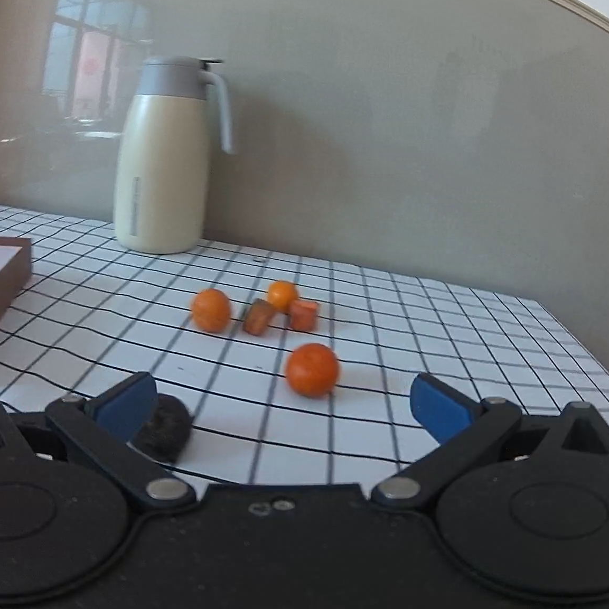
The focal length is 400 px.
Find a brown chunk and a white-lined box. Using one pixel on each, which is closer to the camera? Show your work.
Brown chunk: pixel (259, 316), depth ≈ 37.2 cm
White-lined box: pixel (9, 274), depth ≈ 33.0 cm
Compare the depths: 33.0 < 37.2
Closer: white-lined box
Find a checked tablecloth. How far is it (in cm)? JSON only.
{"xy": [453, 337], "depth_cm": 43.7}
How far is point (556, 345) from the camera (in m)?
0.45
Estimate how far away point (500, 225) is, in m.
0.59
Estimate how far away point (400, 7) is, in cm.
49.3
